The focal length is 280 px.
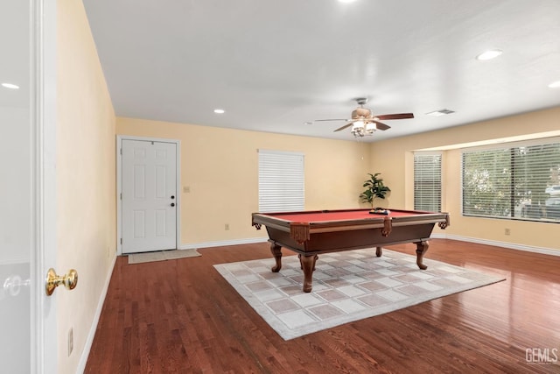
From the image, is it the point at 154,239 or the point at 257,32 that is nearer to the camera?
the point at 257,32

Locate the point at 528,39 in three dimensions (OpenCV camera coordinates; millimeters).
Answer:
(2165, -1279, 2428)

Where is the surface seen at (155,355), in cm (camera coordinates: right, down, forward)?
(-92, 123, 205)

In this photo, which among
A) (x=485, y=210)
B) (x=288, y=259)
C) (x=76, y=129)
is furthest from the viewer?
(x=485, y=210)

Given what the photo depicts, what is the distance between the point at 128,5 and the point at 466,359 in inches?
137

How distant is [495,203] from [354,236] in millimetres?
4353

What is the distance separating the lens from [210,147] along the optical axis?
5793 mm

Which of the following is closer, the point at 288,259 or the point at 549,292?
the point at 549,292

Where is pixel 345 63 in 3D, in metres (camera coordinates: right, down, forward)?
(0.68, -1.29, 2.92)

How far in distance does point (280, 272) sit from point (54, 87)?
357cm

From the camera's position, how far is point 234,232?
6.04 meters

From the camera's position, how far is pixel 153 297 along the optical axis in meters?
3.11

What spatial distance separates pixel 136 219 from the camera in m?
5.11

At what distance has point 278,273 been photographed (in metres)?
3.95

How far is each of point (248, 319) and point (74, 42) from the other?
252cm

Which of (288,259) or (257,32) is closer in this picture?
(257,32)

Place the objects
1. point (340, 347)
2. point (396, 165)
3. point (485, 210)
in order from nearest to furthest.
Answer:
1. point (340, 347)
2. point (485, 210)
3. point (396, 165)

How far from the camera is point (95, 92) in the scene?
2.72 m

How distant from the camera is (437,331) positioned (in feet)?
7.77

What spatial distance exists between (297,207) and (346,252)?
77.7 inches

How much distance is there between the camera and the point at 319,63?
115 inches

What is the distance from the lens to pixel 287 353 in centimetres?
207

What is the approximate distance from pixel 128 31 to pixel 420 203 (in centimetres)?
695
